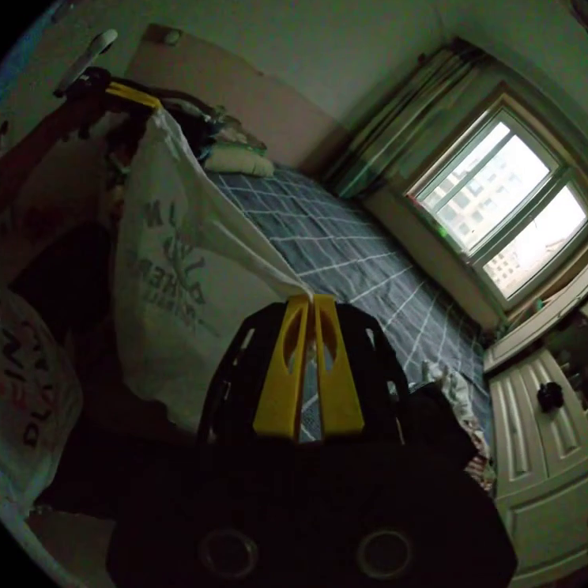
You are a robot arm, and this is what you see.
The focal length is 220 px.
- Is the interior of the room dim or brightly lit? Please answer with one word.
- Dim
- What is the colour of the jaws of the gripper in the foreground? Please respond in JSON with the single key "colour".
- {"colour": "yellow"}
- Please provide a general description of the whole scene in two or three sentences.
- The photograph shows a dim bedroom seen through a wide-angle lens, with a bed, a curtained window and a pale panelled piece of furniture at the right. In the foreground, a gripper holds one corner of a pale fabric item with printed lettering, while what appears to be a second gripper holds another corner at the upper left. Buildings are visible outside the window.
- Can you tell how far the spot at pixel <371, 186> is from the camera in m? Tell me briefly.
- Its depth is about 2.59m.
